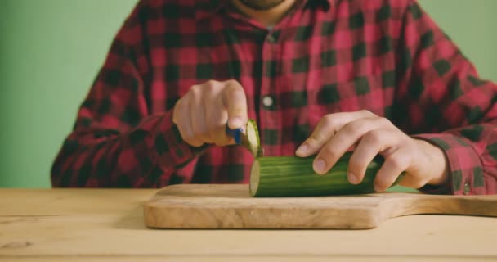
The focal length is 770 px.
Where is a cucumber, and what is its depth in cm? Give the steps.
Position in the image: (306, 178)
Opposite edges: (251, 177), (403, 175)
Size in pixels = √((403 - 251)² + (177 - 175)²) = 152 px
Real size ≈ 18.0 cm
Distance = focal length · real size / size in pixels = 770 · 18.0 / 152 = 91.2 cm
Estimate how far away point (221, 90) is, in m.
1.002
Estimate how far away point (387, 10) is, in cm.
134.1
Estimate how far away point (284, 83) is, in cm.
129.1
